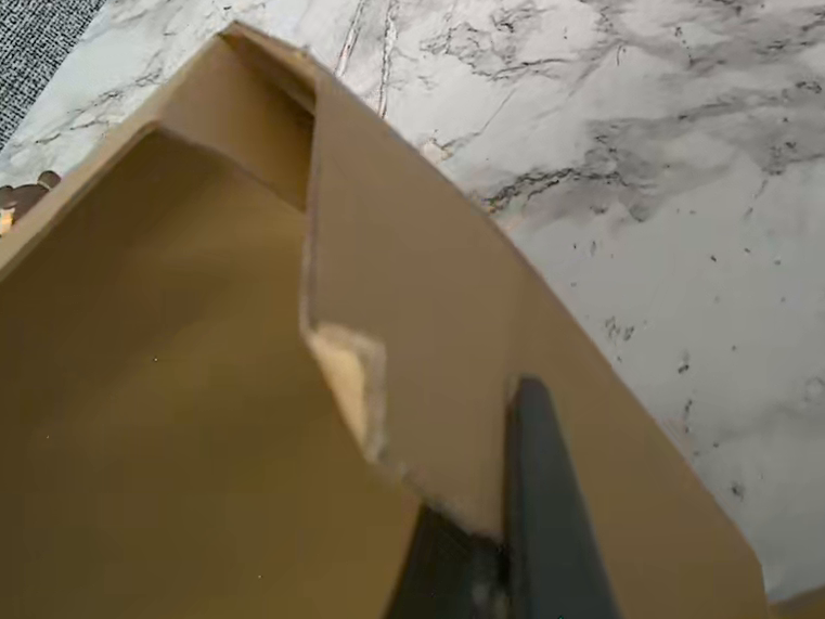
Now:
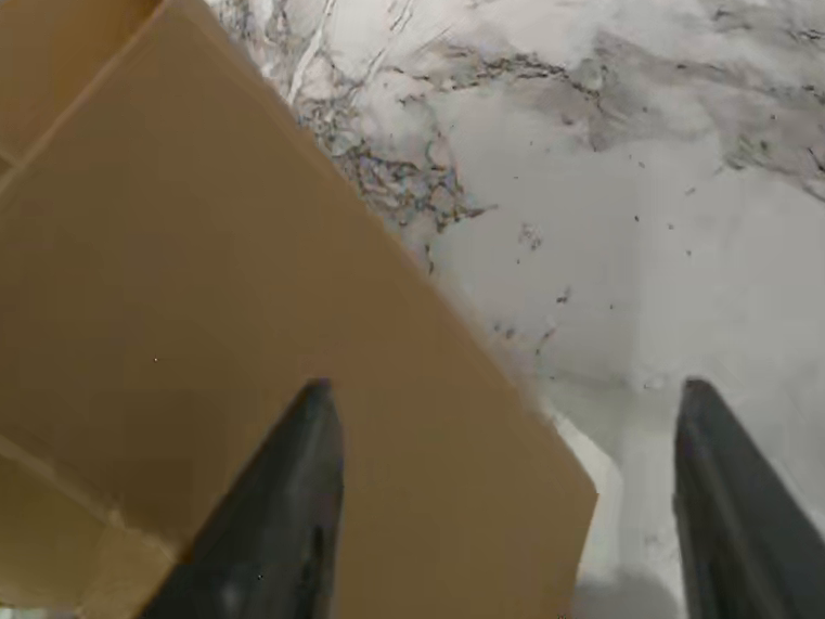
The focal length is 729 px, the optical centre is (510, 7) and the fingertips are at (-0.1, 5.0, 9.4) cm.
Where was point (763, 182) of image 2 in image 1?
[806, 173]
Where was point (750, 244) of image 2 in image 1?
out of view
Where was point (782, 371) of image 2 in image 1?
out of view
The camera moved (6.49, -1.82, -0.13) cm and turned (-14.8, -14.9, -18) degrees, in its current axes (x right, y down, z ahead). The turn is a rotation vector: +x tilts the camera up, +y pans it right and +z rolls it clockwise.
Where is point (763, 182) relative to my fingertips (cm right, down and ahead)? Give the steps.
Match in image 1: (806, 173)
Lens distortion: small
Corrected for the turn = (806, 173) rotated by (14.8, 14.9, 18) degrees = (990, 116)
Parallax in x = 990 − 763 = 227 px
Pixels from centre = 990 − 510 = 480 px
Depth = (focal length × move right − pixels from centre × move ahead) ÷ parallax = (729 × 6.49 − 480 × (-0.13)) ÷ 227 = (4731.21 − (-62.4)) ÷ 227 = 4793.61 ÷ 227 = 21.1 cm
Right of the camera ≈ 7.4 cm
Down from the camera ≈ 4.8 cm
Offset = (right, down, depth) − fingertips = (7.4, 4.8, 21.1) − (-0.1, 5.0, 9.4) = (7.5, -0.2, 11.7) cm
Between the fingers? no
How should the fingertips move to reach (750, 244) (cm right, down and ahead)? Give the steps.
Match in image 1: out of view, so can't triangulate
Depth ≈ 19.8 cm
Right of the camera ≈ 6.6 cm
Down from the camera ≈ 6.0 cm
Offset = (right, down, depth) − fingertips = (6.6, 6.0, 19.8) − (-0.1, 5.0, 9.4) = (6.7, 1.0, 10.4) cm
Between the fingers? no
